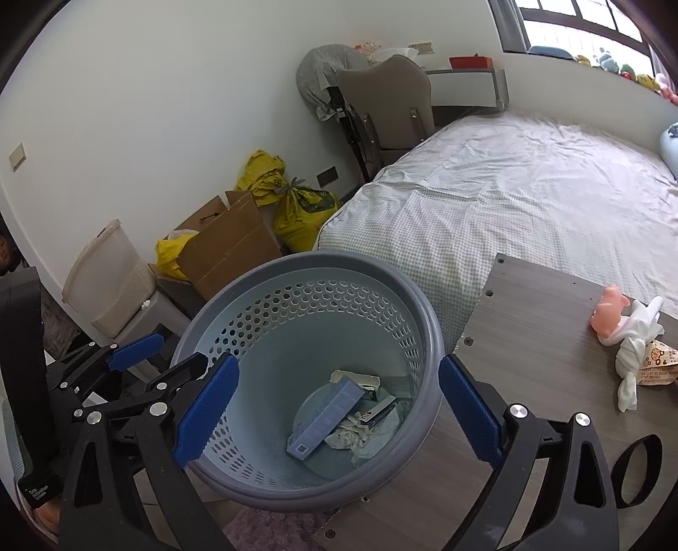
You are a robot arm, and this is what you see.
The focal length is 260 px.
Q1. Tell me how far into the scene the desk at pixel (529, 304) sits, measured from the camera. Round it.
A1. 0.19 meters.

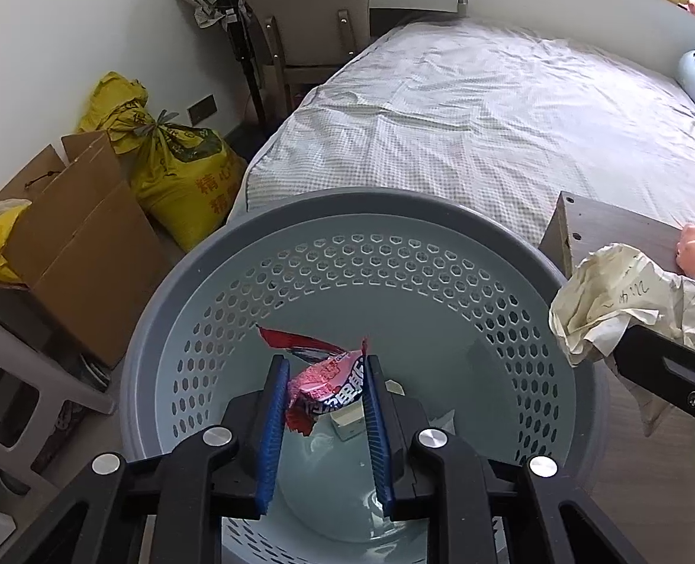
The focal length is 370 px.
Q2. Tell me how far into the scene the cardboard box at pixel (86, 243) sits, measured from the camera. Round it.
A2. 0.71 meters.

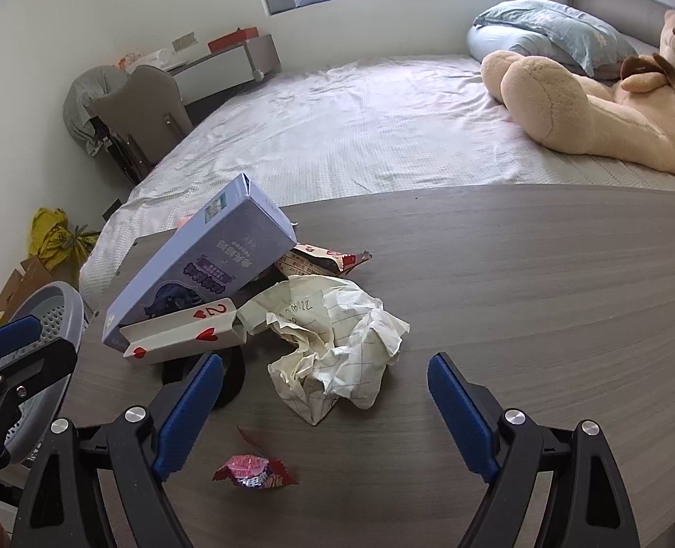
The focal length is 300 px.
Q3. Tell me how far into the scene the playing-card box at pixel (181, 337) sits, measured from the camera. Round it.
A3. 0.15 meters.

